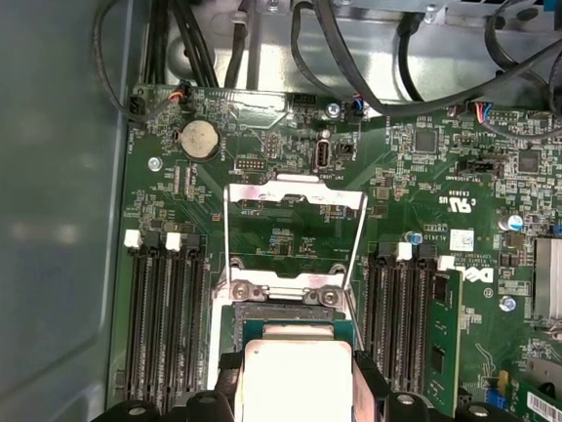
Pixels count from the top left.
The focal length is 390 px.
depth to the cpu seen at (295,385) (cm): 15
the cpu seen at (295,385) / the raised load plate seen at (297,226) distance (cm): 9
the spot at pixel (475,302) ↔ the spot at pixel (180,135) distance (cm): 18
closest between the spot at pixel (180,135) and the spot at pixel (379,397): spot at pixel (379,397)
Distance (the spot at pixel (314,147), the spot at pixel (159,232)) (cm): 9
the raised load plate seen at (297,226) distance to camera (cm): 21
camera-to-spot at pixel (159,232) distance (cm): 21
